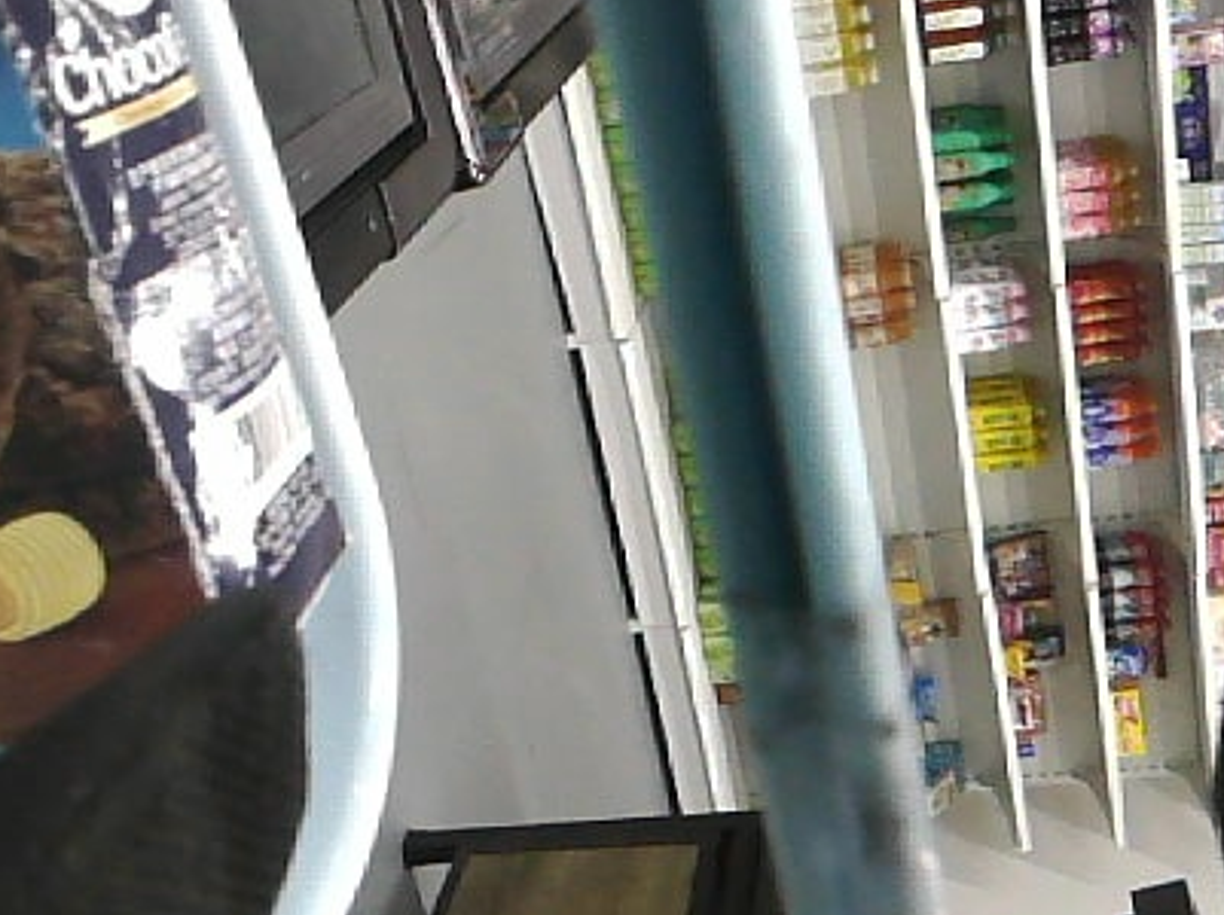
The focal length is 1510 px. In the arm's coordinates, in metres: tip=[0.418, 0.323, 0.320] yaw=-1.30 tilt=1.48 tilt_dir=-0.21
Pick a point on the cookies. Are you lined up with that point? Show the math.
Cookies: pixel (28, 257)
Spot straight below the gripper: left of the image
Gap right in the image ≈ 0.012 m
Gap up in the image ≈ 0.074 m
Image right, in the arm's axes = (cos(yaw), sin(yaw)) = (cos(-1.30), sin(-1.30)) = (0.267, -0.964)
Image up, in the arm's axes = (-sin(yaw), cos(yaw)) = (0.964, 0.267)
Move = gap right × image right + gap up × image up = 0.012 × (0.267, -0.964) + 0.074 × (0.964, 0.267) = (0.075, 0.008) m
Target = tip + move = (0.418, 0.323) + (0.075, 0.008) = (0.493, 0.331) m
Length of the move = √(0.075² + 0.008²) = 0.075 m
Lined up (within 0.02 m)? 0.075 ≥ 0.02, so no
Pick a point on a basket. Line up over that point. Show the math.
Basket: pixel (367, 629)
Spot straight below the gripper: left of the image
Gap right in the image ≈ 0.121 m
Gap up in the image ≈ 0.081 m
Image right, in the arm's axes = (cos(yaw), sin(yaw)) = (cos(-1.30), sin(-1.30)) = (0.267, -0.964)
Image up, in the arm's axes = (-sin(yaw), cos(yaw)) = (0.964, 0.267)
Move = gap right × image right + gap up × image up = 0.121 × (0.267, -0.964) + 0.081 × (0.964, 0.267) = (0.110, -0.095) m
Target = tip + move = (0.418, 0.323) + (0.110, -0.095) = (0.528, 0.228) m
Length of the move = √(0.110² + (-0.095)²) = 0.145 m
Lined up before moving (within 0.02 m)? 0.145 ≥ 0.02, so no
